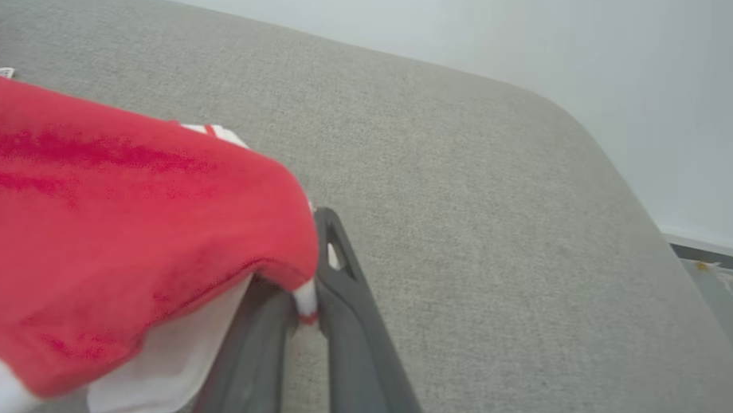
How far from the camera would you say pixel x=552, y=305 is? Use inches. Pixel x=552, y=305 is at a depth of 8.5 inches.
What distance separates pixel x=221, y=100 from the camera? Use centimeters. Pixel x=221, y=100 is at a depth of 23.8 centimeters.
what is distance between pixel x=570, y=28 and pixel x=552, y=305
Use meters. The straight-line distance between pixel x=570, y=28 and pixel x=552, y=305 is 0.453 meters.
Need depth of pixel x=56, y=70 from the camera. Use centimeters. In camera coordinates, pixel x=56, y=70 has a depth of 21.0 centimeters.
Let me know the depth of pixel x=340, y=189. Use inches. In this image, the depth of pixel x=340, y=189 is roughly 8.6 inches.
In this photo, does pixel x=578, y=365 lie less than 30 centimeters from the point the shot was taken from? Yes
